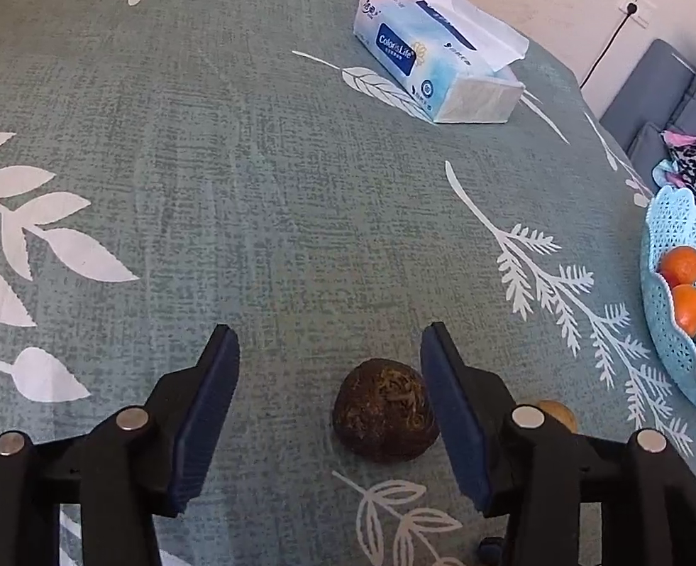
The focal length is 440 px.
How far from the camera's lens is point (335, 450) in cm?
14.8

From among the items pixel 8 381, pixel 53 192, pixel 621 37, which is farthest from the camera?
pixel 621 37

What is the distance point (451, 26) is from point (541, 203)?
15.0 centimetres

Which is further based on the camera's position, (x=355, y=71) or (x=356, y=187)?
(x=355, y=71)

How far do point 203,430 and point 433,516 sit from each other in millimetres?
103

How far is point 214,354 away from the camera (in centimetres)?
9.9

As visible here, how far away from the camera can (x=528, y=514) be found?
57 mm

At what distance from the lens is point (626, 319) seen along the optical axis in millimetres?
259

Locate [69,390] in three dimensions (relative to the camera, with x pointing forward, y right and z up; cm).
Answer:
(12.0, -9.0, -3.8)

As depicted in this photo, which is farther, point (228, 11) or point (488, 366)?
point (228, 11)

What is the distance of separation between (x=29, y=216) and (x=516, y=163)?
30.5 centimetres

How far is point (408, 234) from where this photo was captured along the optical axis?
0.22 m

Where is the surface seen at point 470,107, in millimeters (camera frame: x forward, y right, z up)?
(288, 90, 124)

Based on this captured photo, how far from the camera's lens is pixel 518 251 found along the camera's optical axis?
0.24 m

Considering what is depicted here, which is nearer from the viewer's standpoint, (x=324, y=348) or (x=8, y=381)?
(x=8, y=381)

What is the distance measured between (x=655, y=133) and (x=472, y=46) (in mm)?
1369

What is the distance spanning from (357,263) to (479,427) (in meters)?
0.12

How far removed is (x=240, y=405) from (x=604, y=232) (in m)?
0.30

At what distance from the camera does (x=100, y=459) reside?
6.4 centimetres

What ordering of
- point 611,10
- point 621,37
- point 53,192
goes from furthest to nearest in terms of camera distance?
point 621,37, point 611,10, point 53,192

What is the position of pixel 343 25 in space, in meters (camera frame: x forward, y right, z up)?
(0.325, -0.003, 0.217)

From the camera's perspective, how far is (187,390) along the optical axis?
0.285 feet

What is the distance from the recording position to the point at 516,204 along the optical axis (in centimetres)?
27.0
